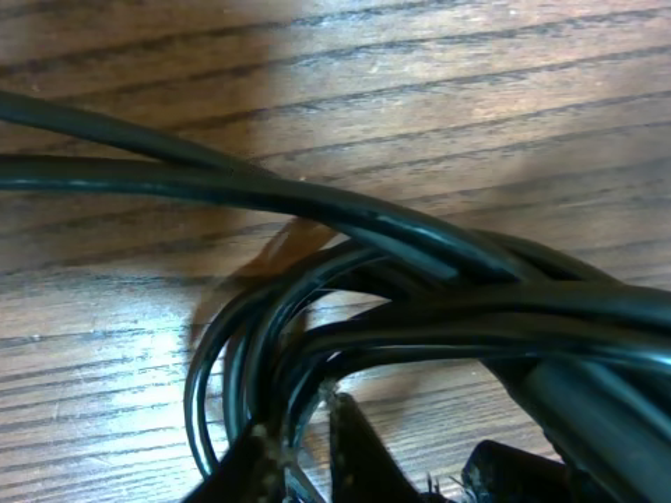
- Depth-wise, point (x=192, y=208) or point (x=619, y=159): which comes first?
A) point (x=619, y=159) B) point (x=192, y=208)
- B
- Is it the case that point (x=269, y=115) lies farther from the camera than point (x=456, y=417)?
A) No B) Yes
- A
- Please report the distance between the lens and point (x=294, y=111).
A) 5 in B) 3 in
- B
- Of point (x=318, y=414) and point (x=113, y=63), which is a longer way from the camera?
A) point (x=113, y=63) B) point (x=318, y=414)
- B
